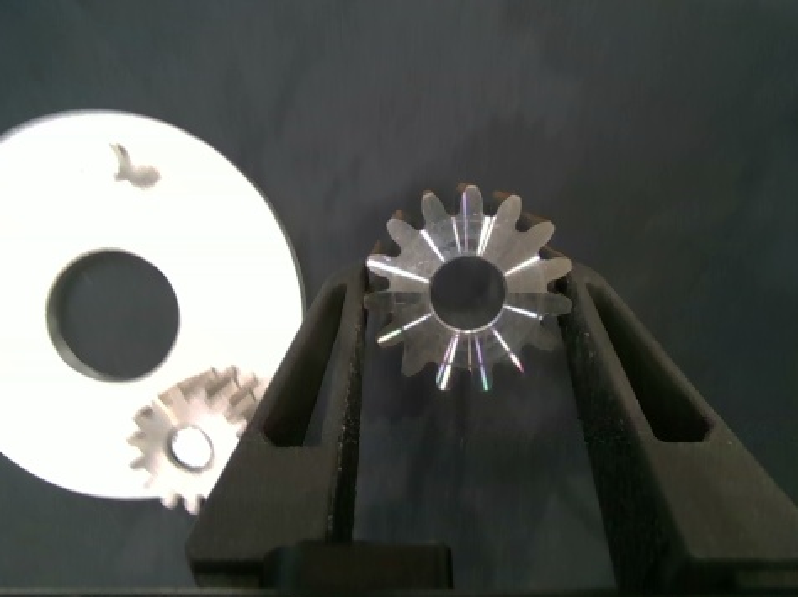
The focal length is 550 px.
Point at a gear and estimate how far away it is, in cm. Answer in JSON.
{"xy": [467, 244], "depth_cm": 10.9}
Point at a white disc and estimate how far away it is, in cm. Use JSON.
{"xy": [37, 209], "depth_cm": 19.0}
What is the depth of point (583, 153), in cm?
18.8
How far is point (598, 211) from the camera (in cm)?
19.0
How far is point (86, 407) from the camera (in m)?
0.20
